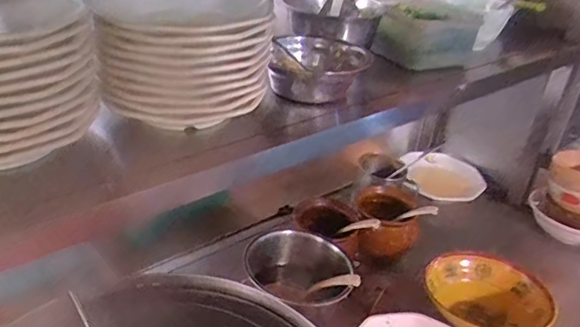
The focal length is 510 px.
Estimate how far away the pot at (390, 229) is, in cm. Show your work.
Edge pixels: (385, 185), (385, 260)
Actual span ≈ 13.0 cm
Apparent span = 260 - 185 = 75 px
Depth = focal length × actual span / apparent span = 510 × 13.0 / 75 = 88.4 cm
